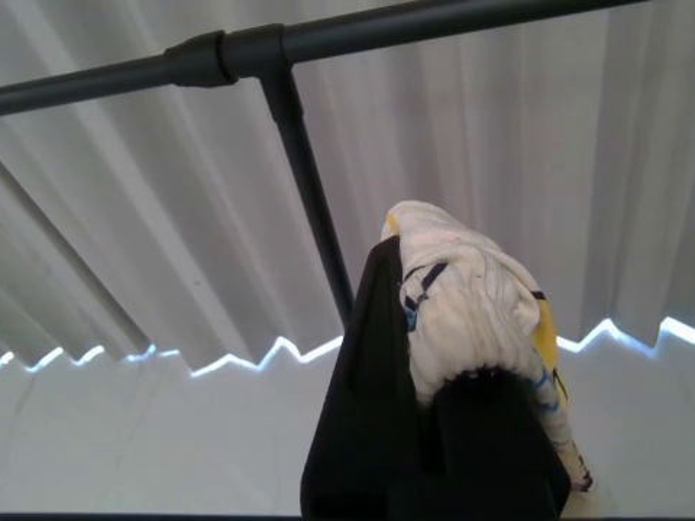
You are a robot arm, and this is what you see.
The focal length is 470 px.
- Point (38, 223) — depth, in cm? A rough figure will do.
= 126
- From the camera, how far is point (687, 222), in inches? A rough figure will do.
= 40
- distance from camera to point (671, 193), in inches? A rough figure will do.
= 38
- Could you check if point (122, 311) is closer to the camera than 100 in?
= Yes
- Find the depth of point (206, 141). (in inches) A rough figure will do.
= 40
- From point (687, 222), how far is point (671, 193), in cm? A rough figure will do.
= 10
